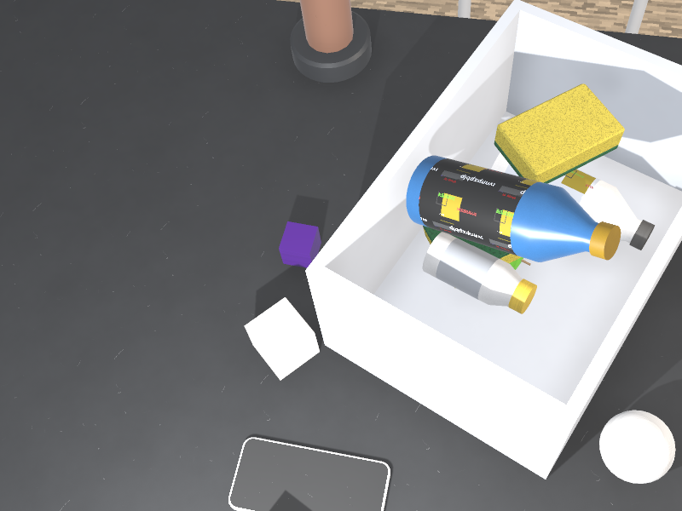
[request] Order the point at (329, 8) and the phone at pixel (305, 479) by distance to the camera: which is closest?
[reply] phone at pixel (305, 479)
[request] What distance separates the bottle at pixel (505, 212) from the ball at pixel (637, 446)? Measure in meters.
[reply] 0.24
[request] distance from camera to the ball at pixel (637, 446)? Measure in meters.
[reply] 0.75
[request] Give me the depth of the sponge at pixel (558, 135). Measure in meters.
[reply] 0.83
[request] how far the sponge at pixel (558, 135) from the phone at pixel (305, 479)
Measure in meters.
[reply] 0.42
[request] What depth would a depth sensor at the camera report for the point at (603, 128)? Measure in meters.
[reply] 0.83
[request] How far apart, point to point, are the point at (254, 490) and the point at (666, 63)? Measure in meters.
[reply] 0.58
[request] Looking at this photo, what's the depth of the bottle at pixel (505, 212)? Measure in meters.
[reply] 0.72
